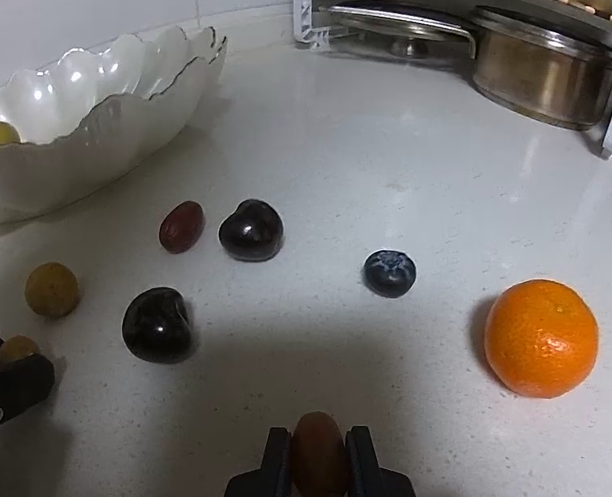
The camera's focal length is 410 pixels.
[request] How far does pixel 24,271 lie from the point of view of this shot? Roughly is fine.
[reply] 0.20 m
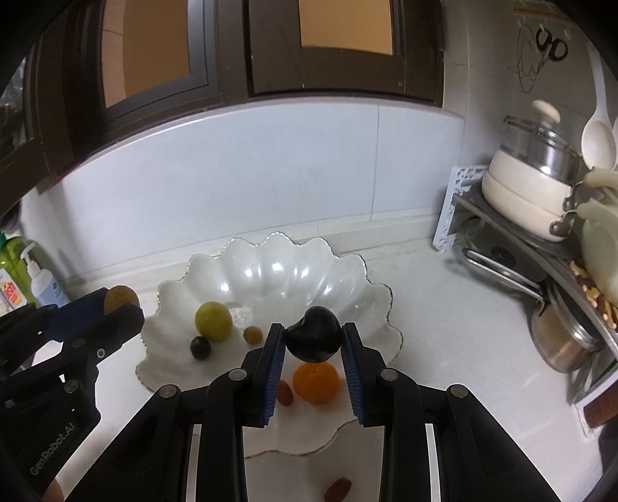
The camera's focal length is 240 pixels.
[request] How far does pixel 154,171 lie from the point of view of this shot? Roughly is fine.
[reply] 0.25 m
